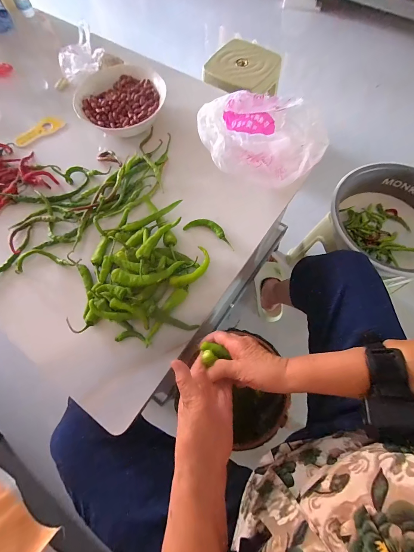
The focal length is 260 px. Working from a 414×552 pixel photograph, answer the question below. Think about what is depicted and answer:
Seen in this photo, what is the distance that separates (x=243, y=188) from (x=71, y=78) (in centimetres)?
51.8

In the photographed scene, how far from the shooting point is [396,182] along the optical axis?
0.711m

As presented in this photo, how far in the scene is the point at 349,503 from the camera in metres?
0.223

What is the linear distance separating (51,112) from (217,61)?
0.667m

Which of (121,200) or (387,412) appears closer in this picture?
(387,412)

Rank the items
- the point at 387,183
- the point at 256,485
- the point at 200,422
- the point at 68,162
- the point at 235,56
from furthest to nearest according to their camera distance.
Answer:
1. the point at 235,56
2. the point at 387,183
3. the point at 68,162
4. the point at 256,485
5. the point at 200,422

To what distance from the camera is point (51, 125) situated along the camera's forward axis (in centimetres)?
61.2

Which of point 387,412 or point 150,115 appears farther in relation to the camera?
point 150,115

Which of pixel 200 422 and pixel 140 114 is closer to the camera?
pixel 200 422

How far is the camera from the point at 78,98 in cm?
56.0

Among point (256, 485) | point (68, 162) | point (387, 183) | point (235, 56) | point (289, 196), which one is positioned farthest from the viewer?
point (235, 56)

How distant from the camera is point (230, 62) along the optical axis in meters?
1.043

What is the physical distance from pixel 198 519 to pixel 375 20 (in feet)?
8.120

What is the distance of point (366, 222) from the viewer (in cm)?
74.8

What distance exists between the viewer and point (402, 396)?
0.283 metres

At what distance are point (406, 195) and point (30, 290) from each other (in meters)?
0.933

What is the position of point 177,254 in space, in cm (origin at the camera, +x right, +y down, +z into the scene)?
(-5.2, -3.9, 45.9)

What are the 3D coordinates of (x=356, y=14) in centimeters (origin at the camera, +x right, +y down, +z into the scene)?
(92.9, -163.2, 162.3)

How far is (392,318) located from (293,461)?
0.304m

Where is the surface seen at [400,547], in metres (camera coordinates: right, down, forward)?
(0.128, 0.179, 0.172)

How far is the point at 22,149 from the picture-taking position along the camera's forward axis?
1.958 feet

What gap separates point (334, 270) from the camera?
0.541 meters

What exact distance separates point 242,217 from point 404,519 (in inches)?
18.00
